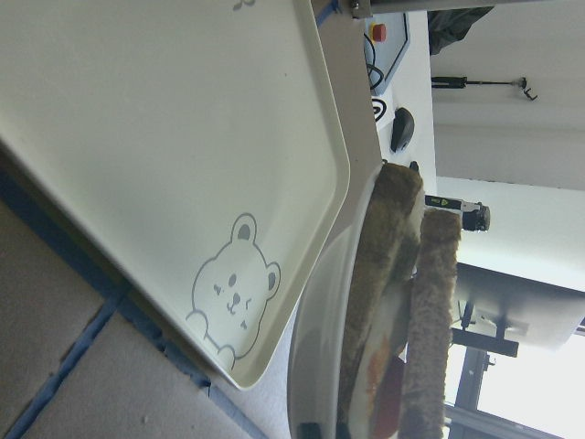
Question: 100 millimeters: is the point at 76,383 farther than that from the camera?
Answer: yes

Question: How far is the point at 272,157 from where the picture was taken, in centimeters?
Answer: 36.8

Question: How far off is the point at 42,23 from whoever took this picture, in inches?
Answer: 7.3

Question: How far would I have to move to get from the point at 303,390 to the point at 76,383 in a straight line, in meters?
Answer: 0.144

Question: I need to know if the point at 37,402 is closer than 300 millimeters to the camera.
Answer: yes

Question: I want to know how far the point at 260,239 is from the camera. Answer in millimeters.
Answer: 371

